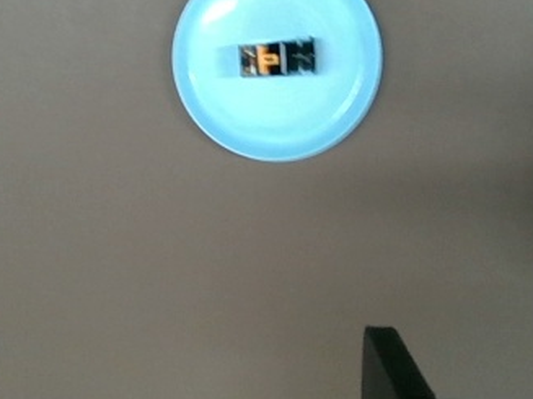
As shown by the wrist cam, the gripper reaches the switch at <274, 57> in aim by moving up.
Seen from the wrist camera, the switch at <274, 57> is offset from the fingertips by 5.9cm to the right.
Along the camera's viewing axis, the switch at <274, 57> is 54.9cm out.
